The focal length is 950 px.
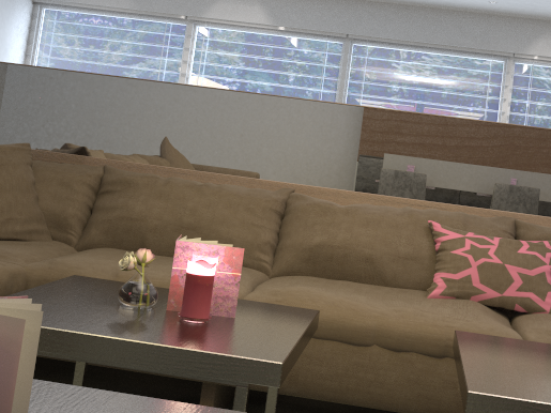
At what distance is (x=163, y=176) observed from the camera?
366 cm

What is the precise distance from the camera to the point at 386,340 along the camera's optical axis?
8.86ft

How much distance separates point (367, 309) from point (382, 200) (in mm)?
848

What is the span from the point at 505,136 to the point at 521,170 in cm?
14

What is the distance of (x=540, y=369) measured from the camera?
2.07 metres

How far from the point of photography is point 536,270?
3.05 m

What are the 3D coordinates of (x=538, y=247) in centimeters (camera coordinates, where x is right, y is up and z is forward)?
(86, -14, 311)

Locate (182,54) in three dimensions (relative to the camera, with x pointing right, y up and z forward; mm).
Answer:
(-1027, 1671, 10363)

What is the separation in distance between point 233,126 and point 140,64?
23.3ft

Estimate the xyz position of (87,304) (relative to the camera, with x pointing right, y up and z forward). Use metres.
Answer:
(-0.42, -0.21, 2.19)

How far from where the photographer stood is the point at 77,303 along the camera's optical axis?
2.19 metres

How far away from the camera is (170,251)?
3285mm

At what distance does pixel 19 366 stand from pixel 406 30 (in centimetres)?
901

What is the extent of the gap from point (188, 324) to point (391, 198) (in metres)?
1.58

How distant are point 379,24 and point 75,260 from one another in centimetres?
746

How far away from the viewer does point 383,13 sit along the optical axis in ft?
32.4

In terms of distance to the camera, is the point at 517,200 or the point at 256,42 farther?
the point at 256,42

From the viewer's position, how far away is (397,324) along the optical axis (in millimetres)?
2703

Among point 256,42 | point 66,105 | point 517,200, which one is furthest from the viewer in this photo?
point 256,42

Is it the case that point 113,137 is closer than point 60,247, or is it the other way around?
point 60,247

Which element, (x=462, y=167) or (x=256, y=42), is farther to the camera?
(x=256, y=42)

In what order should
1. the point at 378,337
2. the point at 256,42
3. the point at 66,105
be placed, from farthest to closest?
the point at 256,42 > the point at 66,105 > the point at 378,337

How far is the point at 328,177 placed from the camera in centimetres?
356
